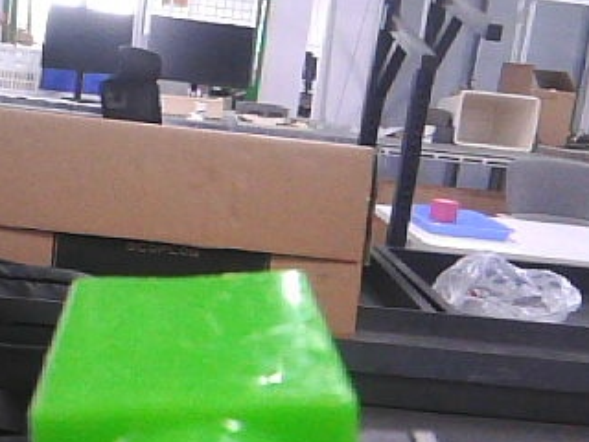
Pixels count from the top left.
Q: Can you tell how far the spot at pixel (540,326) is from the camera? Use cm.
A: Roughly 130.9 centimetres.
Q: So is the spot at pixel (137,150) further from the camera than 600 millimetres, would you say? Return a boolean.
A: True
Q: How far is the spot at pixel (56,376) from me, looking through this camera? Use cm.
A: Roughly 8.8 centimetres.
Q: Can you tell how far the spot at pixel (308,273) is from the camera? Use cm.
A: Roughly 100.2 centimetres.
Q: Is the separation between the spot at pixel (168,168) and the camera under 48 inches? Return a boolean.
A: True
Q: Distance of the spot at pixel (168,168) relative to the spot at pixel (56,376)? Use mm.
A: Roughly 877 millimetres.
